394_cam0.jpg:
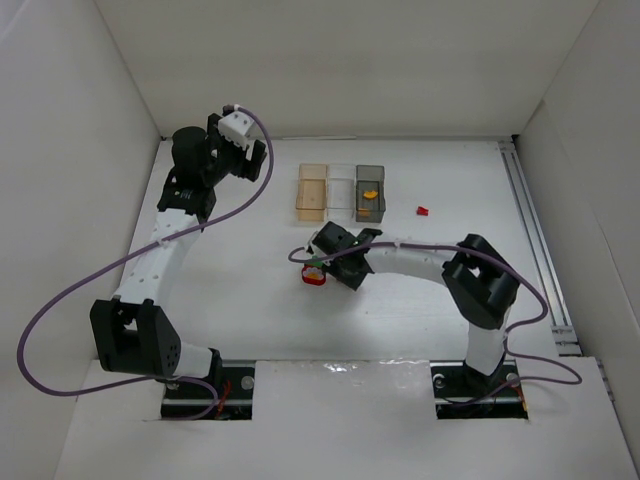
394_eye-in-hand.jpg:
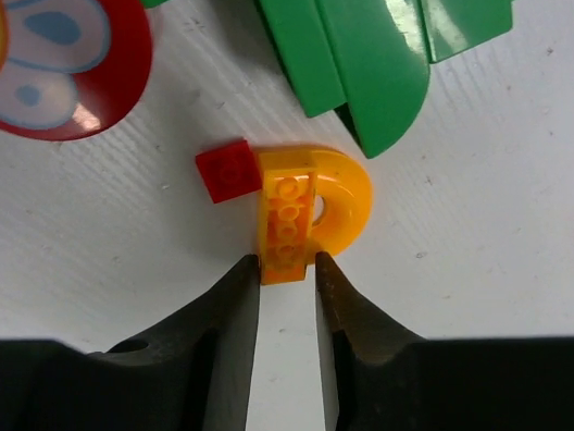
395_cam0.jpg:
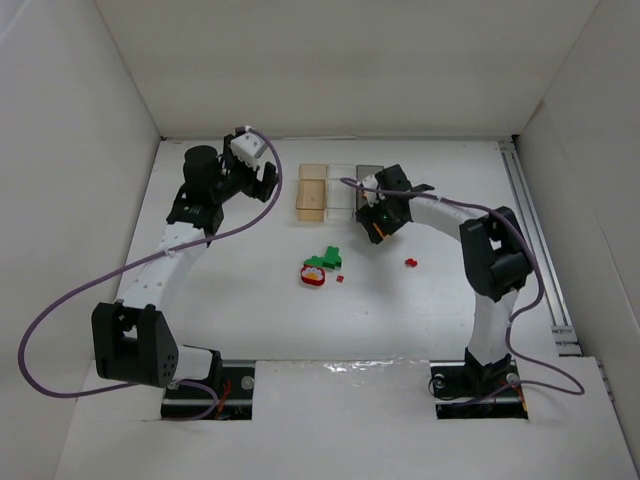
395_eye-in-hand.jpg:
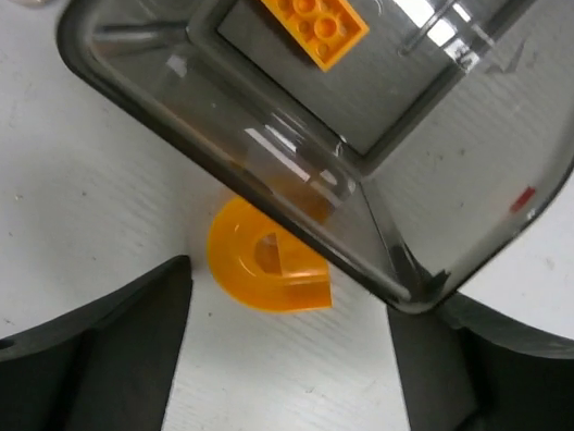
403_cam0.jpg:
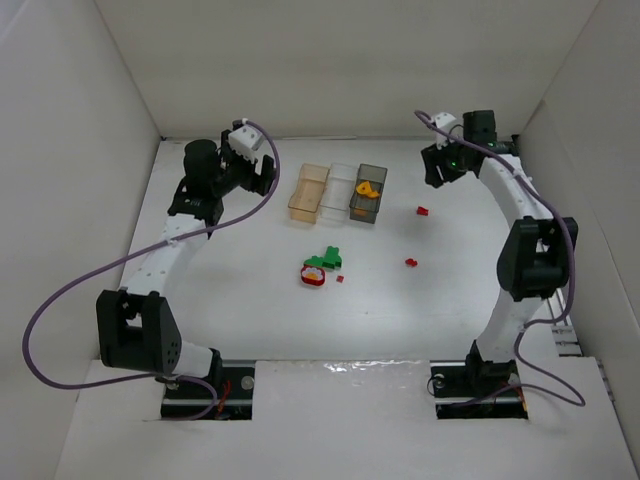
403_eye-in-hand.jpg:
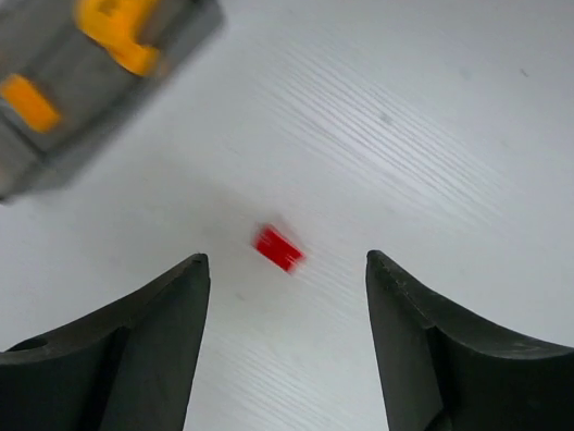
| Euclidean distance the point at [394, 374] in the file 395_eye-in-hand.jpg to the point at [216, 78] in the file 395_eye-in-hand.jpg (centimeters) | 13 |
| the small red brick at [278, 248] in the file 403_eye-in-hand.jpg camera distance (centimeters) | 28 |
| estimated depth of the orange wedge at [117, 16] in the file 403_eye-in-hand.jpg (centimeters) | 25 |
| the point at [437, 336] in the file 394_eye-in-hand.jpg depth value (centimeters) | 21 |
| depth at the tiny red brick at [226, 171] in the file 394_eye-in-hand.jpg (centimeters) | 13 |
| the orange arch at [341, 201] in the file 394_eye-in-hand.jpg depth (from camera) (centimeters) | 14 |
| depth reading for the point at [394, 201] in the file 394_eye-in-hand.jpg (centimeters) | 15 |
